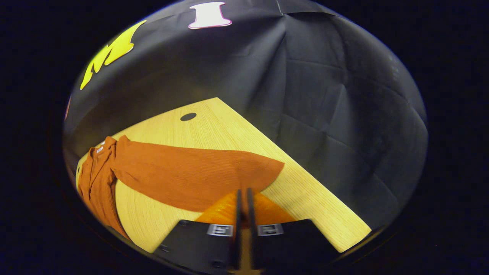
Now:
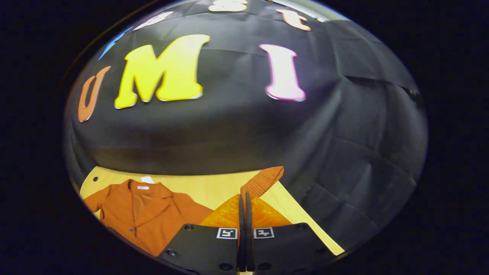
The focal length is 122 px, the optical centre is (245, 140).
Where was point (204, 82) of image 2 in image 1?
[136, 40]
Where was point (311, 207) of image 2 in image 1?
[288, 143]
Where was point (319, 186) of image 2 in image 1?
[288, 117]
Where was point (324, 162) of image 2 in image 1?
[286, 88]
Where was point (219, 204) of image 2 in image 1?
[152, 133]
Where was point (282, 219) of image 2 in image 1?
on the gripper
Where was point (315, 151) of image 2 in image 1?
[267, 73]
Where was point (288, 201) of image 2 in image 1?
[229, 115]
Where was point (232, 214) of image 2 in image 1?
on the gripper
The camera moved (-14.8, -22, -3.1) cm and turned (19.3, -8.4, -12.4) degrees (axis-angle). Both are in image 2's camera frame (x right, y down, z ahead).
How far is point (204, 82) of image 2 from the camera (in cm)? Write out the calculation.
In image 1: (136, 40)
Lens distortion: too large to triangulate
Depth ≈ 32.9 cm
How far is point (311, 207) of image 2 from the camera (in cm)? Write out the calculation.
In image 1: (288, 143)
Lens distortion: too large to triangulate
Depth ≈ 69.4 cm
